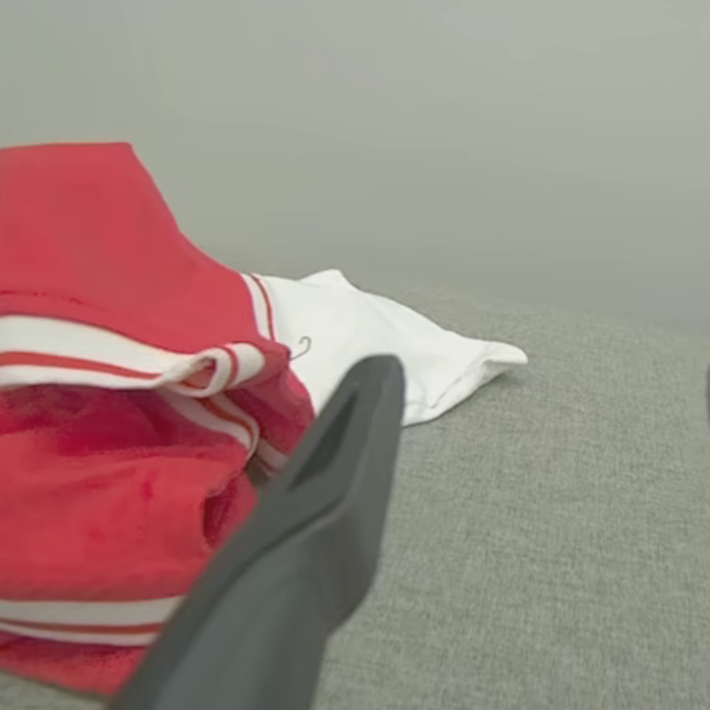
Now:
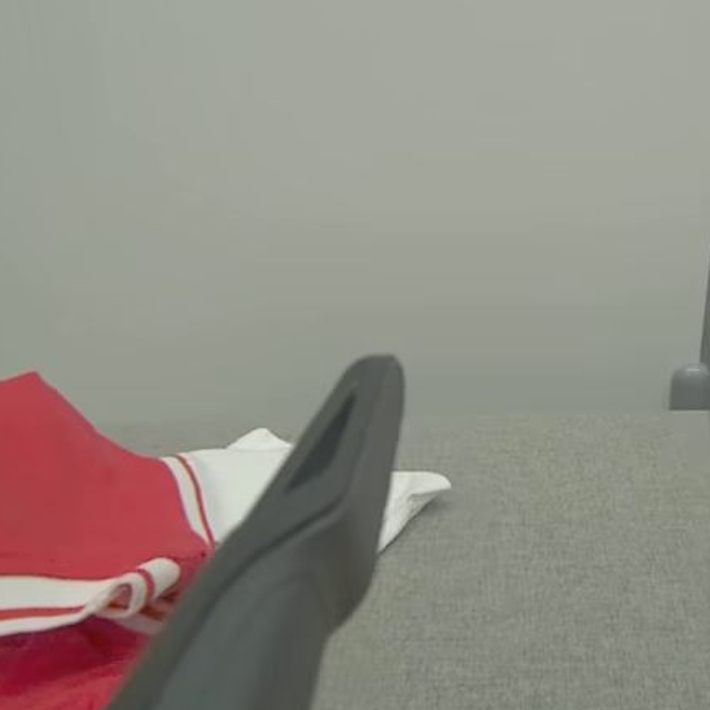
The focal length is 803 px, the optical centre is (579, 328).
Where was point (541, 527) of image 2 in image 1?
[616, 421]
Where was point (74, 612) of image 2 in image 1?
[148, 378]
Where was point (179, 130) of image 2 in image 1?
out of view
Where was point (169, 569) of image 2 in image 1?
[253, 357]
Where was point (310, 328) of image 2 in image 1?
[380, 198]
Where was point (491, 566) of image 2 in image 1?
[560, 447]
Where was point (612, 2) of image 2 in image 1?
out of view
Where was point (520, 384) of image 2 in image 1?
[579, 298]
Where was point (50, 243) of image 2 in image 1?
[135, 59]
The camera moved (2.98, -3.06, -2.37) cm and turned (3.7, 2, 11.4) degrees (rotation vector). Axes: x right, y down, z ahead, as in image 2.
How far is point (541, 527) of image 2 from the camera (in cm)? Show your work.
In image 1: (616, 421)
Lens distortion: small
With the camera's turn undone = (616, 421) rotated by (-3.7, -2, -11.4) degrees = (611, 467)
Shift in x = 611 − 541 = 70 px
Pixels from centre = 611 − 579 = 32 px
Depth = (focal length × move right − pixels from centre × move ahead) ÷ shift = (803 × 2.98 − 32 × (-2.37)) ÷ 70 = (2392.94 − (-75.84)) ÷ 70 = 2468.78 ÷ 70 = 35.3 cm
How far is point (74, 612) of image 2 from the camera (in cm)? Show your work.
In image 1: (148, 378)
Lens distortion: too large to triangulate
Depth by eye ≈ 21.0 cm
